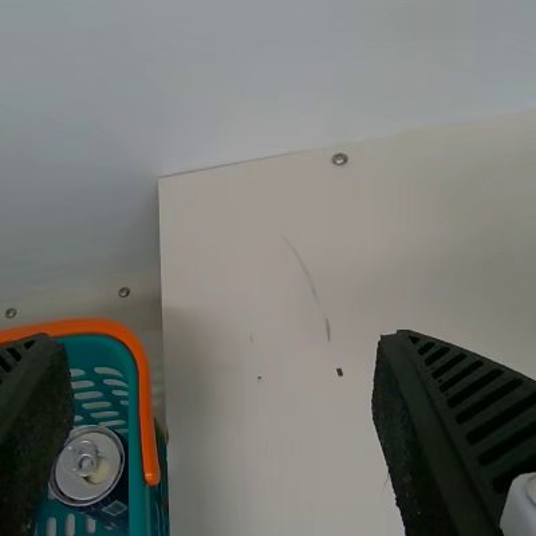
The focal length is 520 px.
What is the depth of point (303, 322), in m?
0.398
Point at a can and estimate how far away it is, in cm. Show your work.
Location: (89, 481)
Edges: (89, 425), (89, 515)
Apparent size = 515 - 425 = 90 px
Physical size ≈ 5.8 cm
Distance = focal length · physical size / apparent size = 520 · 5.8 / 90 = 33.5 cm
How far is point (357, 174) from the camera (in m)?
0.463
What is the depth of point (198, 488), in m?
0.346
